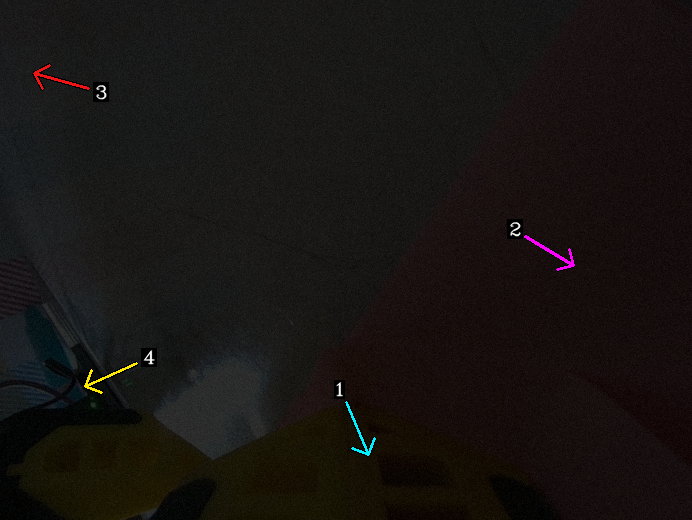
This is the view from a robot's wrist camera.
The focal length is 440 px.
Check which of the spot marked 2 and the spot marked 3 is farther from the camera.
the spot marked 3
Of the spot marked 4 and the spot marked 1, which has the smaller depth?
It's the spot marked 1.
